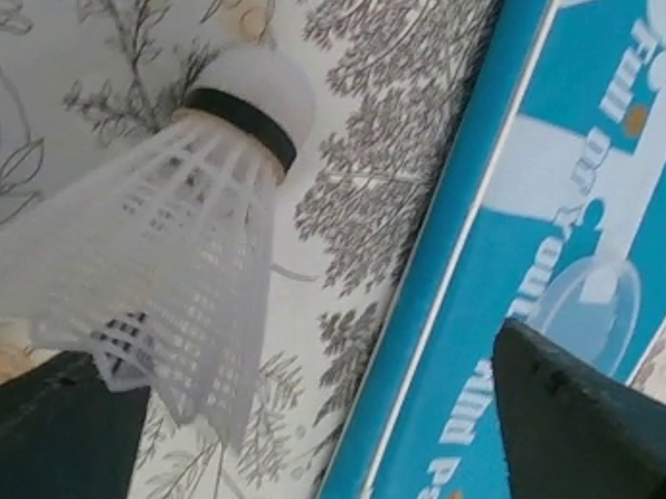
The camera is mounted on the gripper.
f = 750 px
Prompt: Estimate the real-world distance between the point at <258, 428> and the point at <85, 78>.
Response: Approx. 0.116 m

Prompt: What is the direct line distance between the point at <626, 320> and the point at <537, 311>?
Response: Approx. 0.060 m

Prompt: the point at <160, 43> or the point at <572, 376> nearer to camera
Response: The point at <572, 376>

Prompt: I want to know how far the point at <85, 78> is from the camera.
Response: Approx. 0.148 m

Prompt: Work out how far the point at <457, 43> is from the point at <572, 376>.
Response: Approx. 0.123 m

Prompt: Could you check which is nearer to the camera, the point at <258, 428> or the point at <537, 311>?
Response: The point at <258, 428>

